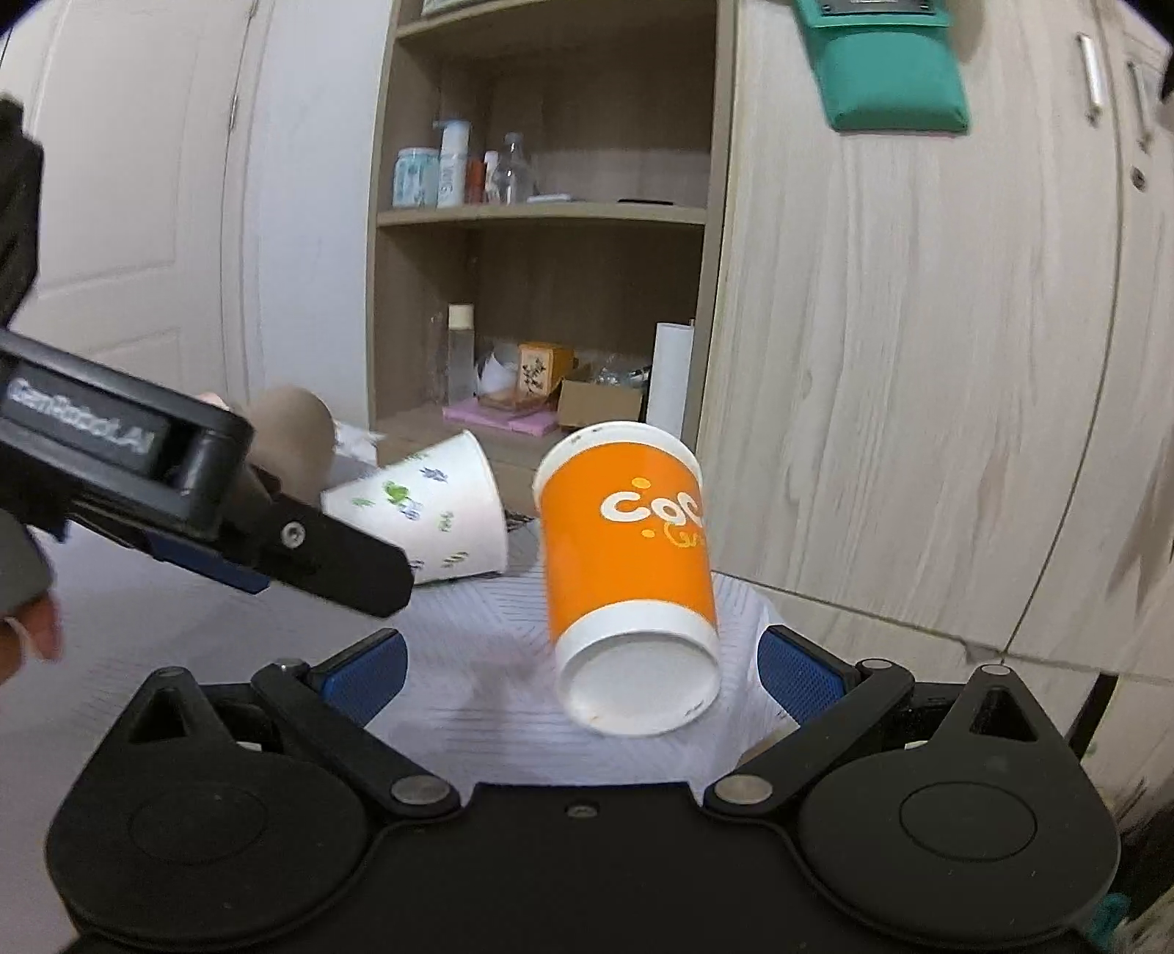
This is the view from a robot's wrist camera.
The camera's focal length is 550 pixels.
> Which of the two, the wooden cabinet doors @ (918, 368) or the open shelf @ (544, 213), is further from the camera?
the open shelf
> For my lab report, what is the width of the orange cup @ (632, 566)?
about 0.066 m
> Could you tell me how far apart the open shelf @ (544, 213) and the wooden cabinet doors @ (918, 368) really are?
about 0.432 m
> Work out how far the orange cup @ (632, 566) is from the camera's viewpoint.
about 0.194 m
